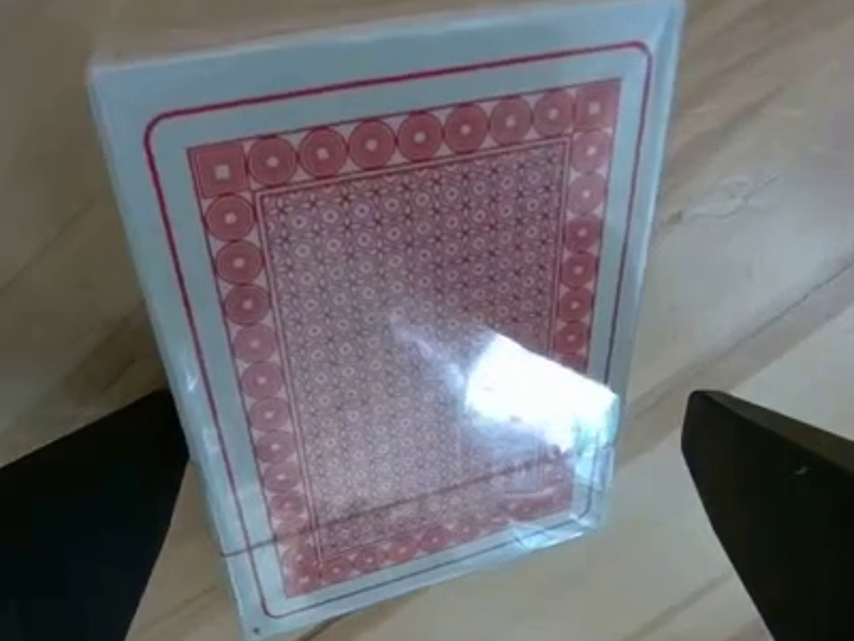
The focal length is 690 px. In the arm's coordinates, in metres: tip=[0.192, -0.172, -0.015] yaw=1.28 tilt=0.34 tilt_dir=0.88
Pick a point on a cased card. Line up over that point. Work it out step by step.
Cased card: pixel (396, 300)
Spot straight below the gripper: (441, 426)
Offset right in the picture ≈ -0.008 m
Offset up in the picture ≈ 0.025 m
Picture right, in the arm's axes = (cos(yaw), sin(yaw)) = (cos(1.28), sin(1.28)) = (0.287, 0.958)
Picture up, in the arm's axes = (-sin(yaw), cos(yaw)) = (-0.958, 0.287)
Move = offset right × picture right + offset up × picture up = -0.008 × (0.287, 0.958) + 0.025 × (-0.958, 0.287) = (-0.026, 0.000) m
Goal = tip + move = (0.192, -0.172) + (-0.026, 0.000) = (0.166, -0.172) m
Distance to move = √((-0.026)² + 0.000²) = 0.026 m
Lined up before the move (within 0.02 m)? 0.026 ≥ 0.02, so no
